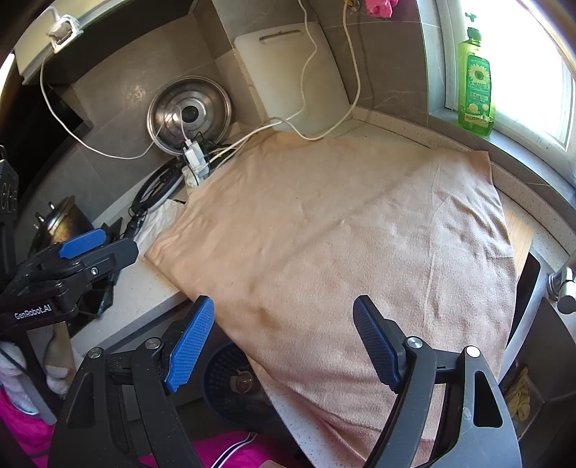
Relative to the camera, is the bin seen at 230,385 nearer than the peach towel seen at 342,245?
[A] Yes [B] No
B
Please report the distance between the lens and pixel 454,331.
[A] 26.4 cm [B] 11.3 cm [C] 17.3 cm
C
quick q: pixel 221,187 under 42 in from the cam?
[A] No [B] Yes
B
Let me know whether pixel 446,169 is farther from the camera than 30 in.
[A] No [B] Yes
A
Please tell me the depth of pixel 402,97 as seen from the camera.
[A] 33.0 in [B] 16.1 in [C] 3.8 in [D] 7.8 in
B
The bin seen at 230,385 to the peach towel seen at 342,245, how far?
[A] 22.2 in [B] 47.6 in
A
